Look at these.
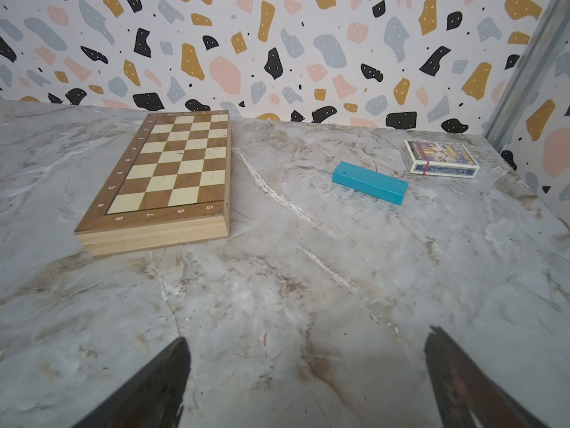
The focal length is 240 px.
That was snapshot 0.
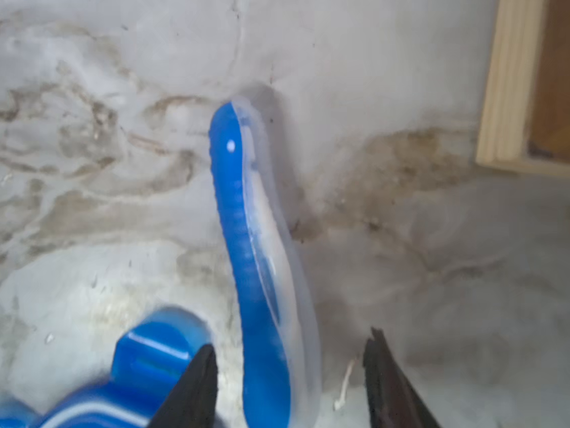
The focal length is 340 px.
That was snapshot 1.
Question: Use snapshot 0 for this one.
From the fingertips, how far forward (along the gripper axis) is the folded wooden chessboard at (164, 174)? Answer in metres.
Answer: The forward distance from the fingertips along the approach axis to the folded wooden chessboard at (164, 174) is 0.186 metres.

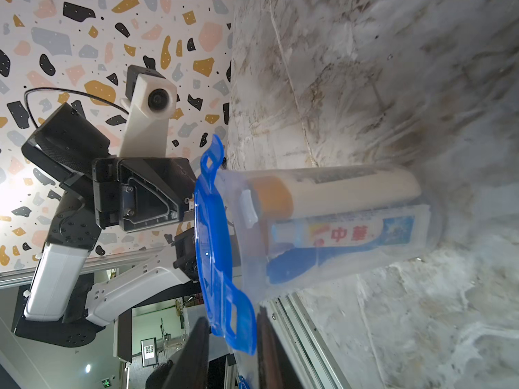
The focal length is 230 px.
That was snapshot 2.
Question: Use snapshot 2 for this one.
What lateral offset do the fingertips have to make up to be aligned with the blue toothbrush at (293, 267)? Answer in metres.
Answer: With respect to the gripper tips, the lateral displacement of the blue toothbrush at (293, 267) is 0.033 metres right.

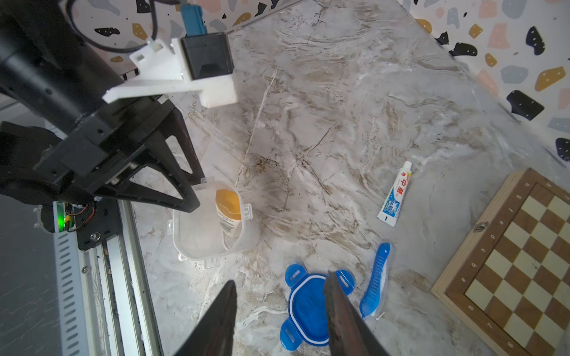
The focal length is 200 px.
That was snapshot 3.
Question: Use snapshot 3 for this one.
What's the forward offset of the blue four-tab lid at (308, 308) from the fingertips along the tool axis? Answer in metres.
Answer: The fingertips would come level with the blue four-tab lid at (308, 308) after a forward move of 0.122 metres.

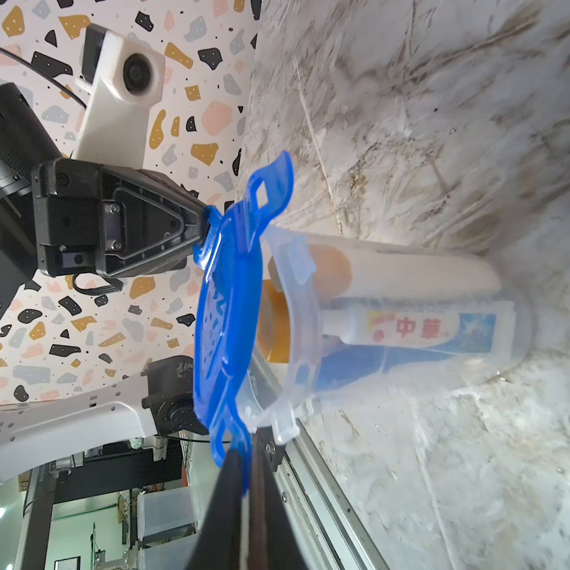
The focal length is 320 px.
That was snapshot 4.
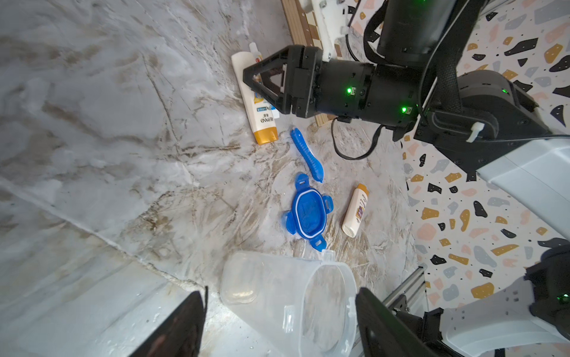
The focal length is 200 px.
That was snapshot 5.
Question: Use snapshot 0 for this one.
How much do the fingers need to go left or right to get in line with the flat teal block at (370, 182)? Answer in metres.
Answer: For the fingers to line up with the flat teal block at (370, 182), the hand should shift 0.072 metres right.

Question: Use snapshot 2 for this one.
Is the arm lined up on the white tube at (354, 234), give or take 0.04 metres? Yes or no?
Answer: No

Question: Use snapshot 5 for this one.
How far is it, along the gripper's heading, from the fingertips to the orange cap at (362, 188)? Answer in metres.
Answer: The forward distance from the fingertips along the approach axis to the orange cap at (362, 188) is 0.343 metres.

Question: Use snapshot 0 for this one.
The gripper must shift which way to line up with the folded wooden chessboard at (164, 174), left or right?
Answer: The lateral correction needed for the folded wooden chessboard at (164, 174) is to the left.

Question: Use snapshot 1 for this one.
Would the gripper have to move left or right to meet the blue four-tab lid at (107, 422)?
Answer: With respect to the fingers, the blue four-tab lid at (107, 422) is located on the left.

